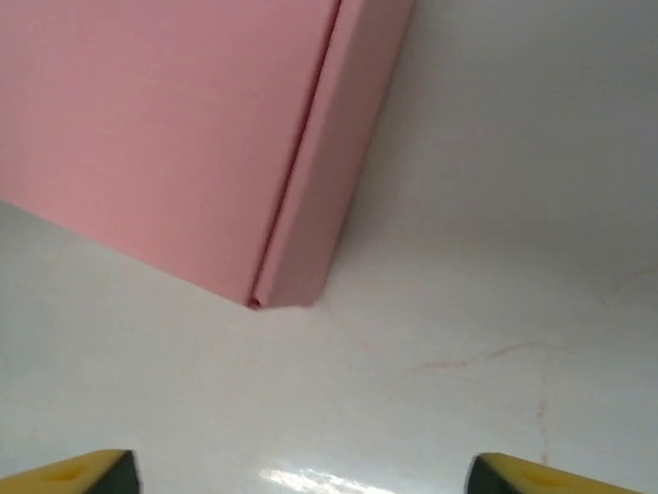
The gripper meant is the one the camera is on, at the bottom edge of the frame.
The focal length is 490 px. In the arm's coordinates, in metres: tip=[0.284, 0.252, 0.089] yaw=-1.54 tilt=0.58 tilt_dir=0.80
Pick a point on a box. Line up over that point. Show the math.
Box: at (192, 134)
Where the gripper would land: (398, 389)
Offset right in the picture ~ -0.049 m
Offset up in the picture ~ 0.077 m
Picture right, in the arm's axes = (cos(yaw), sin(yaw)) = (cos(-1.54), sin(-1.54)) = (0.031, -1.000)
Picture up, in the arm's axes = (-sin(yaw), cos(yaw)) = (1.000, 0.031)
Move = offset right * picture right + offset up * picture up = -0.049 * (0.031, -1.000) + 0.077 * (1.000, 0.031) = (0.075, 0.051) m
New position = tip + move = (0.284, 0.252) + (0.075, 0.051) = (0.359, 0.303) m
Distance to move = sqrt(0.075**2 + 0.051**2) = 0.091 m
Lined up already (within 0.02 m)? 0.091 >= 0.02, so no
